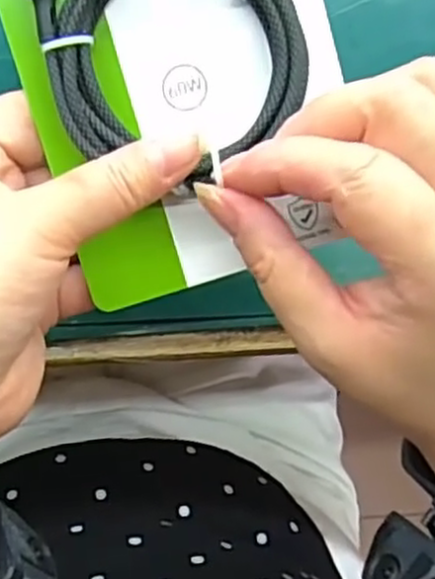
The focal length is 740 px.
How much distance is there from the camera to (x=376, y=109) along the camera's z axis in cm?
20.5

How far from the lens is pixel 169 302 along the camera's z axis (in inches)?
12.70

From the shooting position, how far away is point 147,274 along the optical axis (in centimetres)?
24.8

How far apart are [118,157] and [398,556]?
0.165 m

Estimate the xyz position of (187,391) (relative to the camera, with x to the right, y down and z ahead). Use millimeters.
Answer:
(-20, 68, 491)

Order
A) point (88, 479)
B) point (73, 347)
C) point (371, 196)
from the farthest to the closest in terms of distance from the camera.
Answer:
1. point (88, 479)
2. point (73, 347)
3. point (371, 196)

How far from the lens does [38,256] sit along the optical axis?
0.199m

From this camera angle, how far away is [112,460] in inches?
15.45

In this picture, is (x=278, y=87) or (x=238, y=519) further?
(x=238, y=519)

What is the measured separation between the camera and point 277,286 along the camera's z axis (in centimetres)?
22.2

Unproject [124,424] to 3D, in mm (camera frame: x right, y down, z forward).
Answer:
(-54, 77, 423)

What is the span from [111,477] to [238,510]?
71 millimetres

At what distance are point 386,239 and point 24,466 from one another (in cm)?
25.7

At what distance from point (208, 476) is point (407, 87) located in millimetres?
259

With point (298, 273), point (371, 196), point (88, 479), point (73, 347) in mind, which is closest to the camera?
point (371, 196)

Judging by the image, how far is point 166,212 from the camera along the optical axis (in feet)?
0.810

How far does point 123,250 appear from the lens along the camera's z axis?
0.246 metres

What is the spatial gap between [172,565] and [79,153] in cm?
17.7

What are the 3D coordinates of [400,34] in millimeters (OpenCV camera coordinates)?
(84, -118, 350)

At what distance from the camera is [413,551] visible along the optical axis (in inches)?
10.16

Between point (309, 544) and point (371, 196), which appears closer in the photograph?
point (371, 196)

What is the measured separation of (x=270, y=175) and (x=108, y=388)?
30.7 centimetres
